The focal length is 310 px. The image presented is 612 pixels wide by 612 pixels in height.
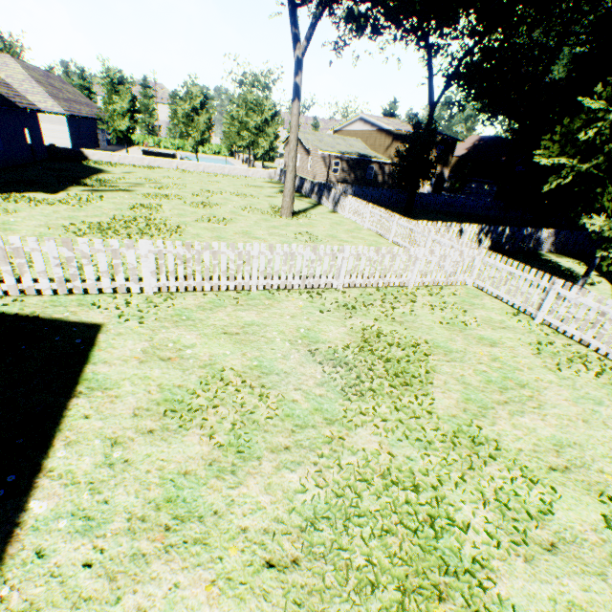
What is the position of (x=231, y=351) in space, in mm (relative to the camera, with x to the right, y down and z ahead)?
(-1374, 842, 5672)

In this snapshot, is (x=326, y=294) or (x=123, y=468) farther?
(x=326, y=294)

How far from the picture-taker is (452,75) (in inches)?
790

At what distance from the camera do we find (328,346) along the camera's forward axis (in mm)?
6152

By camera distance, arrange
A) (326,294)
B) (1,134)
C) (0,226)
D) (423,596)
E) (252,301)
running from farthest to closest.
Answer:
(1,134)
(0,226)
(326,294)
(252,301)
(423,596)

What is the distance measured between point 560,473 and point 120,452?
18.8 ft

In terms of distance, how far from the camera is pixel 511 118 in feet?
129

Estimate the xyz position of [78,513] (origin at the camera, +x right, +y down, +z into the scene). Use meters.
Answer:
(-2.27, 2.07, 3.05)

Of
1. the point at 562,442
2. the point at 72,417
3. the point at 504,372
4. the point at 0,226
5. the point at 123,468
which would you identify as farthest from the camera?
the point at 0,226

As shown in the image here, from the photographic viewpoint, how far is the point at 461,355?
258 inches

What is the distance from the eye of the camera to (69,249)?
623cm

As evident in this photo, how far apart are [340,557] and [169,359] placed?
3846 millimetres

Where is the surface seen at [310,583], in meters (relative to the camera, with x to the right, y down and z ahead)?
(0.04, 2.53, 2.79)

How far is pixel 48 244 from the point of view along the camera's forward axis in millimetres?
6070

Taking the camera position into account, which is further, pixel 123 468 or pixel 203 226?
pixel 203 226

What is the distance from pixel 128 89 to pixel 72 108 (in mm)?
10206

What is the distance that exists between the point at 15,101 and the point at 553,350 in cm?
3324

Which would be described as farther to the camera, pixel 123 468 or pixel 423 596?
pixel 123 468

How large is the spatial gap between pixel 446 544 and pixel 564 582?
116cm

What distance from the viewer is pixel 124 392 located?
4488 mm

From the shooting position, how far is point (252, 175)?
33.0 m

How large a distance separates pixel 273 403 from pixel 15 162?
27.4 meters

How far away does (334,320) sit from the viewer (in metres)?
7.19
